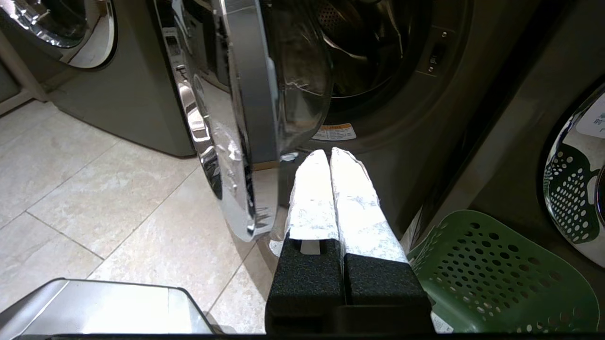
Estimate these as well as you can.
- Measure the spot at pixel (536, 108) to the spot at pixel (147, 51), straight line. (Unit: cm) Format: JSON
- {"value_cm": 84.1}
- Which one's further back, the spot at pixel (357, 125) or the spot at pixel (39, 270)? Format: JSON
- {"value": "spot at pixel (39, 270)"}
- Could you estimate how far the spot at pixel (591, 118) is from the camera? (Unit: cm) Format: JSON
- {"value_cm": 41.0}
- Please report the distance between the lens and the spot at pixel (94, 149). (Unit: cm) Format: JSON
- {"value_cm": 110.4}
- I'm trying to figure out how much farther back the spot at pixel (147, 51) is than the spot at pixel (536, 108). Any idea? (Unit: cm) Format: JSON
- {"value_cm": 33.4}
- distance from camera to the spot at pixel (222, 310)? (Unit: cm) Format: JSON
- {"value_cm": 76.8}
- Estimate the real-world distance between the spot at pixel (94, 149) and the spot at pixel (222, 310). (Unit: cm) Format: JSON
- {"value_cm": 76.8}
